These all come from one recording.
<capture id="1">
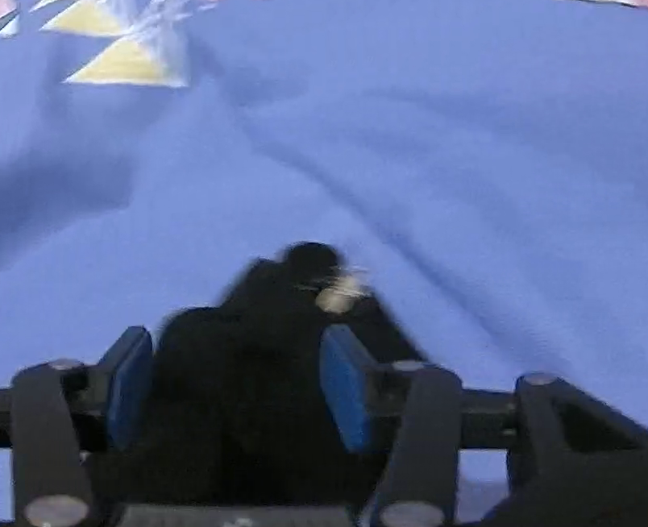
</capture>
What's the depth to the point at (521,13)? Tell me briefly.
Its depth is about 32 centimetres.

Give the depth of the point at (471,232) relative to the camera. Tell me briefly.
About 27 centimetres from the camera.

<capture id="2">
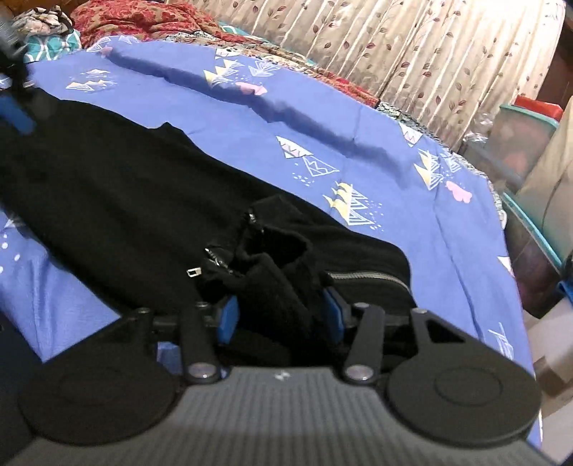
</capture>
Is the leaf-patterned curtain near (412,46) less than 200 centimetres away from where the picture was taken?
yes

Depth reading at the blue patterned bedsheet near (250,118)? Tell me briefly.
I'd estimate 57 centimetres.

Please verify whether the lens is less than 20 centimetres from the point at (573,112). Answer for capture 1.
no

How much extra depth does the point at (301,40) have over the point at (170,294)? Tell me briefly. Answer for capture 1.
Depth difference is 5 centimetres.

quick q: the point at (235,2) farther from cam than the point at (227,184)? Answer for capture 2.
yes

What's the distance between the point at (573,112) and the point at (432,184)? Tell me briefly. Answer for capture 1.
roughly 8 centimetres

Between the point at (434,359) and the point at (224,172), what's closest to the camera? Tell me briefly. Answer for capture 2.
I'd say the point at (434,359).

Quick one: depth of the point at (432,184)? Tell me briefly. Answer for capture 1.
Roughly 29 centimetres.

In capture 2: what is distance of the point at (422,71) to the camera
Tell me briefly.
101 centimetres, roughly.

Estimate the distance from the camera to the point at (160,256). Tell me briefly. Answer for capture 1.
That's 30 centimetres.

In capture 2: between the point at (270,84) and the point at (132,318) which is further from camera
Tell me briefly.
The point at (270,84) is further.

